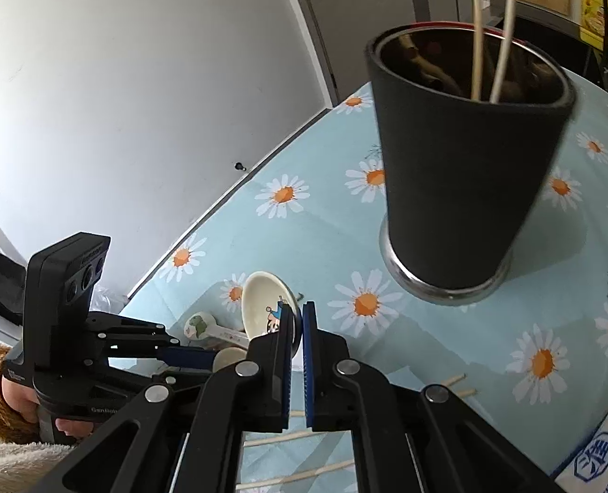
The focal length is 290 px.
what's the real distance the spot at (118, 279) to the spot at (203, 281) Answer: Somewhere around 1390 mm.
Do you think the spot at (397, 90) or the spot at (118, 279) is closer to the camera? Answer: the spot at (397, 90)
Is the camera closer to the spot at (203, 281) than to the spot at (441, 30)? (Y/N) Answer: N
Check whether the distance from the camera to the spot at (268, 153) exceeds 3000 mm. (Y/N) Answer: N
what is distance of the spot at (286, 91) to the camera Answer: Its depth is about 1483 mm.
